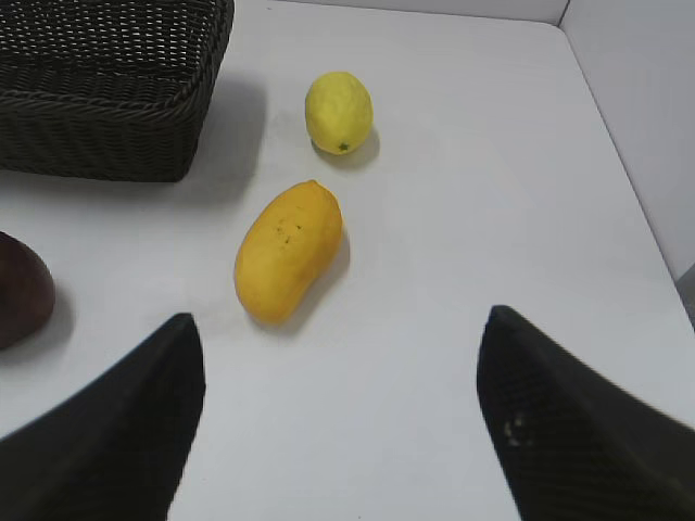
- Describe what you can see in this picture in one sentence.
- A white table holds a yellow-green round fruit, an orange-yellow mango-like fruit, part of a dark red fruit and a black woven basket, with two dark gripper fingers in the foreground.
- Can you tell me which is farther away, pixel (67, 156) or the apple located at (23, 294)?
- pixel (67, 156)
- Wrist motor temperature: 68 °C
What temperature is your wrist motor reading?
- My wrist motor is reading 68 °C.
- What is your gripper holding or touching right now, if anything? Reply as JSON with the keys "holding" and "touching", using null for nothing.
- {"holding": null, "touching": null}
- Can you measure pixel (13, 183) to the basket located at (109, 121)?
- 13.5 cm
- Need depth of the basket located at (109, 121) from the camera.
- 38.4 cm
